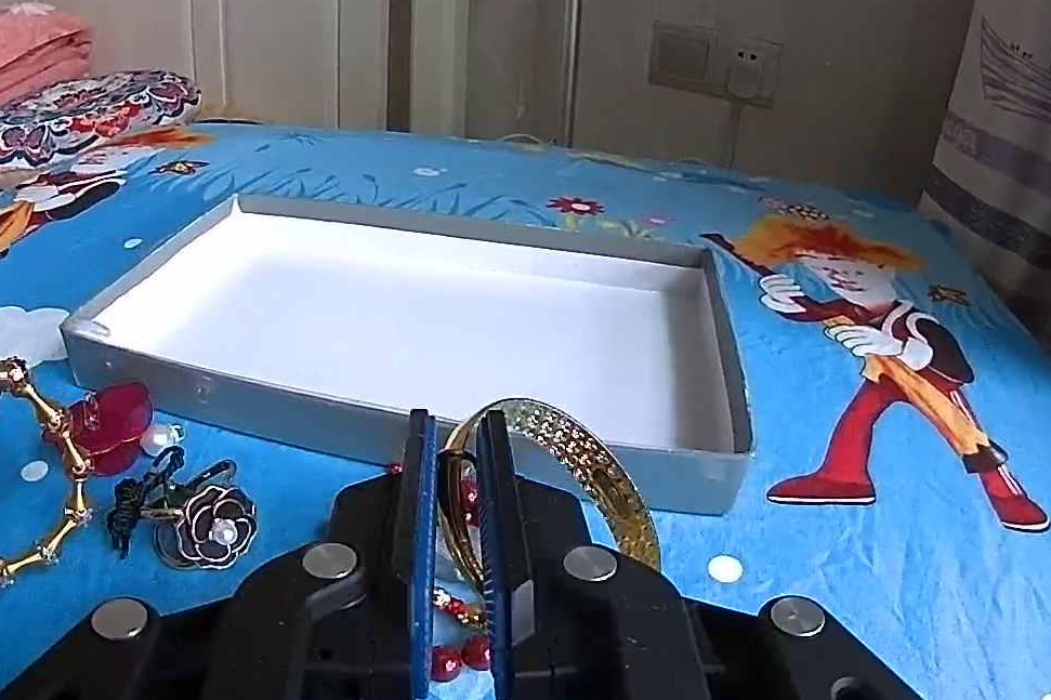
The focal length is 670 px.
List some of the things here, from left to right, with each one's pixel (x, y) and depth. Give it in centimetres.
1. black flower hair tie: [206, 520], 19.9 cm
2. white shallow box: [316, 326], 33.4 cm

